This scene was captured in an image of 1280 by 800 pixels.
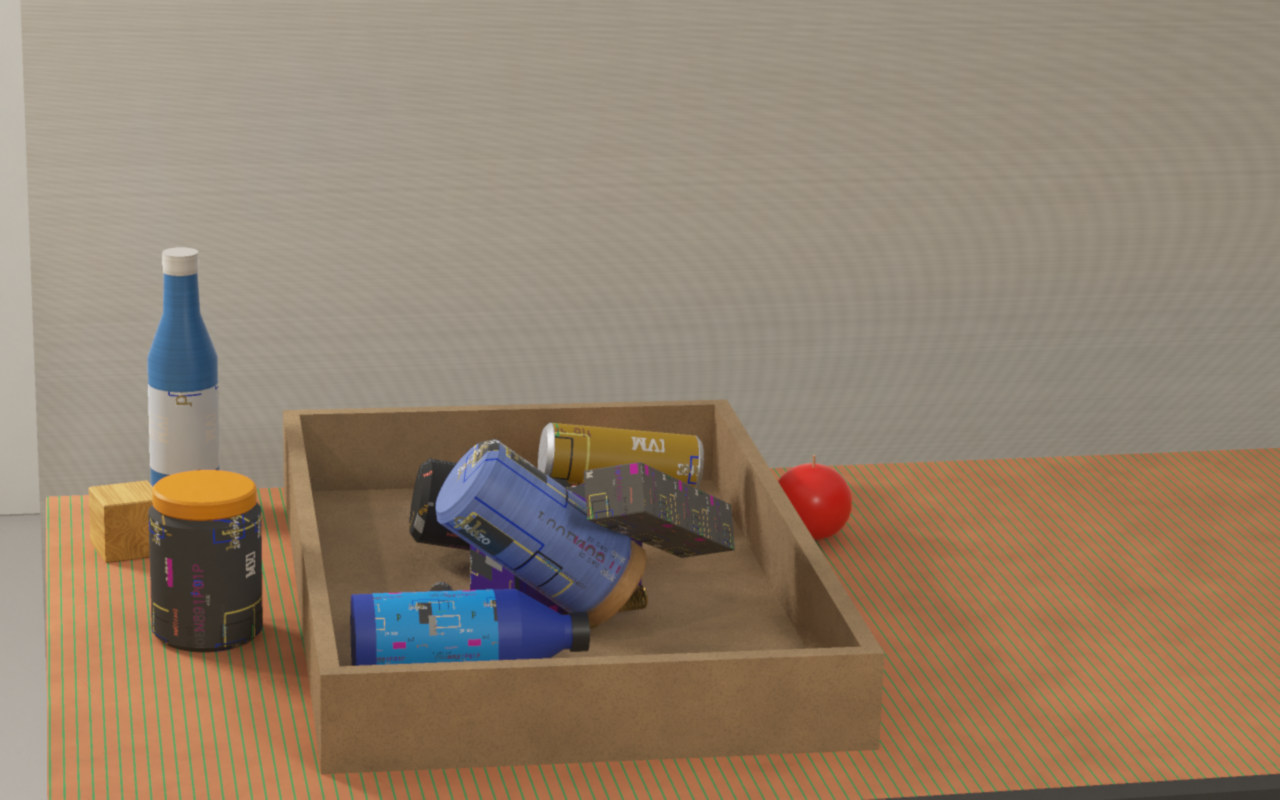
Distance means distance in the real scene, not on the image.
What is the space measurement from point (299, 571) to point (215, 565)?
112mm

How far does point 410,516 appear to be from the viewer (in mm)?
2409

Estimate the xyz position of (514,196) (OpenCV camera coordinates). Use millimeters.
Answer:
(-127, -205, 2921)

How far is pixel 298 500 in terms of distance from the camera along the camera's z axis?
7.670 ft

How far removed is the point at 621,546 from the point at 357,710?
0.27 meters

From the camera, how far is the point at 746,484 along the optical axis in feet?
8.12

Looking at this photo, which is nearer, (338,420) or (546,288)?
(338,420)

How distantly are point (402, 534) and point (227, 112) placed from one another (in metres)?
0.57

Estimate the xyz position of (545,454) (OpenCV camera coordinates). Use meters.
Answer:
(-0.079, 0.046, 2.428)

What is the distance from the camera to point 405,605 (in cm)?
214.3

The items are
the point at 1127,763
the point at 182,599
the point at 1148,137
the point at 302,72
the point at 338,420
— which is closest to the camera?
the point at 1127,763

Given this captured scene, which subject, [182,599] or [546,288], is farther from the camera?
[546,288]

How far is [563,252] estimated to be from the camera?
9.674ft

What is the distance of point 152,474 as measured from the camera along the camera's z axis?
8.236ft

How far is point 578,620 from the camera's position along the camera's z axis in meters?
2.17

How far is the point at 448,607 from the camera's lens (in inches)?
84.47

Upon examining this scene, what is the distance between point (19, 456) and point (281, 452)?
1.56 metres
